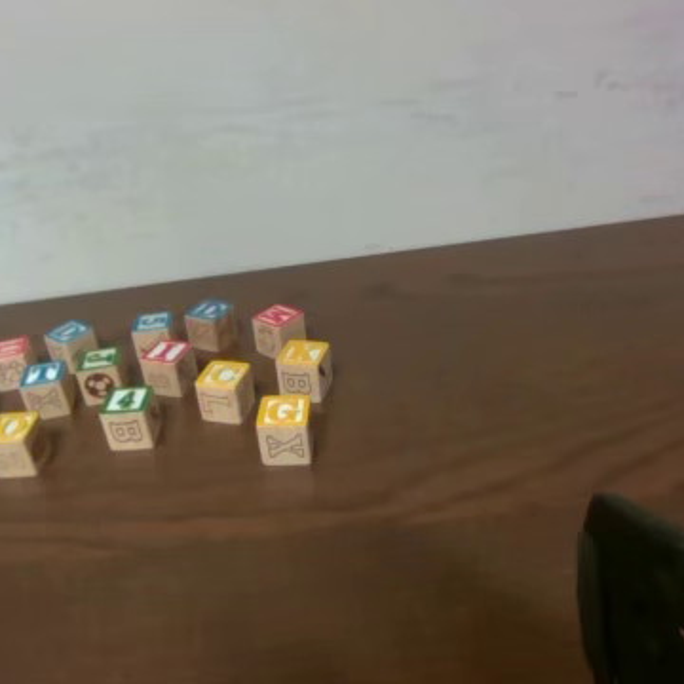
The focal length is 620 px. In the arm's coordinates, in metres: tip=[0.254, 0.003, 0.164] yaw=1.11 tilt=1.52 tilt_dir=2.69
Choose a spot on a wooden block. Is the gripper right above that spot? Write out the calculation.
Wooden block: at (227, 379)
Going straight down, the gripper lands: below the picture
Offset right in the picture ≈ -0.038 m
Offset up in the picture ≈ 0.278 m
Picture right, in the arm's axes = (cos(yaw), sin(yaw)) = (cos(1.11), sin(1.11)) = (0.445, 0.896)
Picture up, in the arm's axes = (-sin(yaw), cos(yaw)) = (-0.896, 0.445)
Move = offset right × picture right + offset up × picture up = -0.038 × (0.445, 0.896) + 0.278 × (-0.896, 0.445) = (-0.266, 0.090) m
Goal = tip + move = (0.254, 0.003) + (-0.266, 0.090) = (-0.012, 0.093) m
Length of the move = √((-0.266)² + 0.090²) = 0.281 m
Lined up (within 0.02 m)? 0.281 ≥ 0.02, so no
